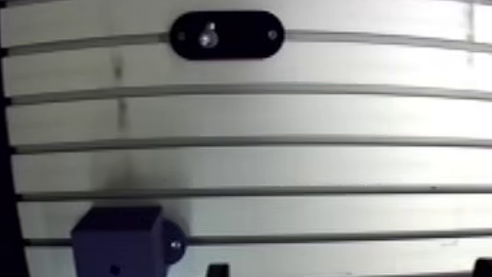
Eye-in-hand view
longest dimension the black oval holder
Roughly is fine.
approx. 105 millimetres
